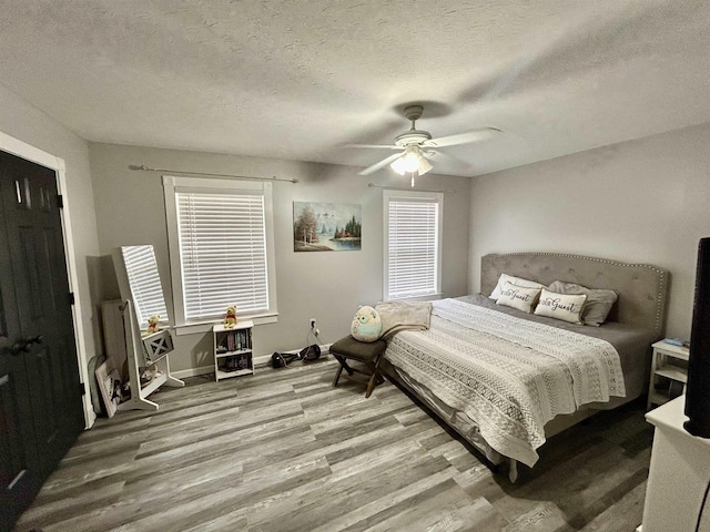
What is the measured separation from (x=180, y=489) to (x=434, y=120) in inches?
123

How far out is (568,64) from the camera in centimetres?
159

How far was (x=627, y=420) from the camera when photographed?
8.11ft

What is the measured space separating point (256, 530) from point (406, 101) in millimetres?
2720

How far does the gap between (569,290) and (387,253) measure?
2155 millimetres

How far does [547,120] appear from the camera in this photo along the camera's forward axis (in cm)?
238

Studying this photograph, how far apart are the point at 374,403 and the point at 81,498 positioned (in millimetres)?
2075

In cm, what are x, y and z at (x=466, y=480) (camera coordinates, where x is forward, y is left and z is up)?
(190, -72, -138)

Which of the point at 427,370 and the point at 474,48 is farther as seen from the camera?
the point at 427,370

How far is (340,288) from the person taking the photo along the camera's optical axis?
3.94 meters

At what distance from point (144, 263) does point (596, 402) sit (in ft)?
13.7

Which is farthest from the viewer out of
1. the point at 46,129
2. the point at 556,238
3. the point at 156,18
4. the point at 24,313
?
the point at 556,238

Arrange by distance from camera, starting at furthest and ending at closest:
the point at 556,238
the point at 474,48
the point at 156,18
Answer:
the point at 556,238 → the point at 474,48 → the point at 156,18

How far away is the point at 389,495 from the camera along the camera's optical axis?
5.91 ft

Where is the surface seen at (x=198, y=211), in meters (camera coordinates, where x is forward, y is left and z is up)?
(3.18, 1.69, 0.59)

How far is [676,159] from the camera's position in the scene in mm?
2623

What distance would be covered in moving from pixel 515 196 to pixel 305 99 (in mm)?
3251

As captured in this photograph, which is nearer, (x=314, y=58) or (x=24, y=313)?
(x=314, y=58)

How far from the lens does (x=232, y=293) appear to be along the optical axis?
343cm

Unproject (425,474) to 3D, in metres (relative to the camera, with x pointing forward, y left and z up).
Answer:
(1.95, -0.46, -1.38)

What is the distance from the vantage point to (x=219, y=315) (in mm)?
3391

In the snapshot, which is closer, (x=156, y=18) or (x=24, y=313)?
(x=156, y=18)

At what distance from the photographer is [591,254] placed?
10.7 feet
